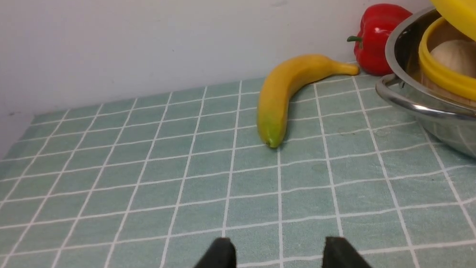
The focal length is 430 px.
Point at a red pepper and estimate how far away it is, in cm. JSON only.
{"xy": [379, 29], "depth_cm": 47.5}
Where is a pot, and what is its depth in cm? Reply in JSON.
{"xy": [463, 137], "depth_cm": 34.2}
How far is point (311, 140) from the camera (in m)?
0.428
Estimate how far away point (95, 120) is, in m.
0.528
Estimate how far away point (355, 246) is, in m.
0.316
